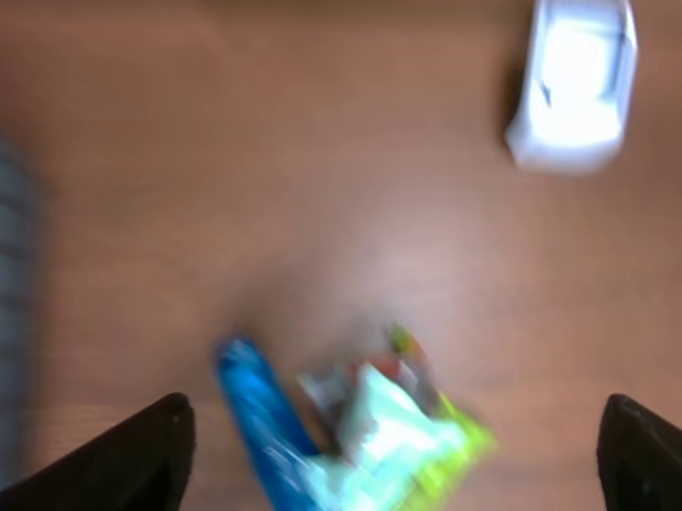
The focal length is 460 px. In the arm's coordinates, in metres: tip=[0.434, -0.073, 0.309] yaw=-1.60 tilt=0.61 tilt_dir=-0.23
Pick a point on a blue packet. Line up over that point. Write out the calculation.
Blue packet: at (276, 437)
Spot straight below the gripper: (336, 343)
Offset right in the picture ≈ -0.046 m
Offset up in the picture ≈ -0.071 m
Picture right, in the arm's axes = (cos(yaw), sin(yaw)) = (cos(-1.60), sin(-1.60)) = (-0.029, -1.000)
Picture up, in the arm's axes = (-sin(yaw), cos(yaw)) = (1.000, -0.029)
Move = offset right · picture right + offset up · picture up = -0.046 · (-0.029, -1.000) + (-0.071) · (1.000, -0.029) = (-0.070, 0.048) m
Goal = tip + move = (0.434, -0.073) + (-0.070, 0.048) = (0.364, -0.025) m
Length of the move = √((-0.070)² + 0.048²) = 0.085 m
Lined up before moving (within 0.02 m)? 0.085 ≥ 0.02, so no
